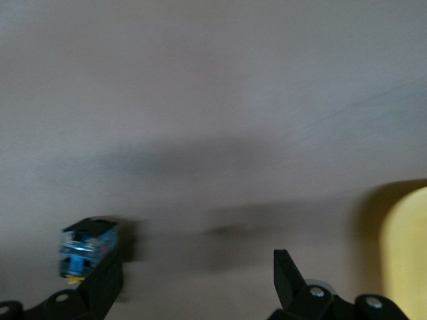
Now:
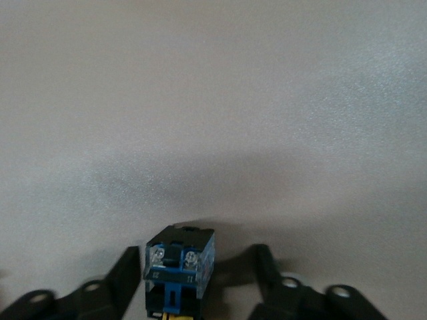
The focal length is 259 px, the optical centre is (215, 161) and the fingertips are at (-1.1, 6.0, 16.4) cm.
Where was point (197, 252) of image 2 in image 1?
[94, 238]
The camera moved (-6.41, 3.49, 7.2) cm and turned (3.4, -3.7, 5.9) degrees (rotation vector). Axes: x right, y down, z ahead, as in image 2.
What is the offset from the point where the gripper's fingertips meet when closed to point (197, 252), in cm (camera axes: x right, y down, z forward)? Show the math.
Match in image 1: (94, 238)
Lens distortion: small
With the camera's turn undone = (94, 238) rotated by (-3.4, 3.7, -5.9) degrees = (121, 264)
Shift in x = 121 - 197 = -76 px
Pixels from centre = 121 - 215 = -94 px
Depth = (focal length · move right - pixels from centre · move ahead) / shift = (259 · (-6.41) - (-94) · 7.2) / (-76) = (-1660.19 - (-676.8)) / (-76) = -983.39 / (-76) = 12.9 cm
Right of the camera = (x - centre x) · depth / focal length = (197 - 215) · 12.9 / 259 = -0.9 cm
Down from the camera = (y - centre y) · depth / focal length = (252 - 161) · 12.9 / 259 = 4.5 cm
From the fingertips = (right, down, depth) - fingertips = (-0.9, 4.5, 12.9) - (-1.1, 6.0, 16.4) = (0.2, -1.5, -3.5) cm
Would the fingertips close on that exact spot? maybe
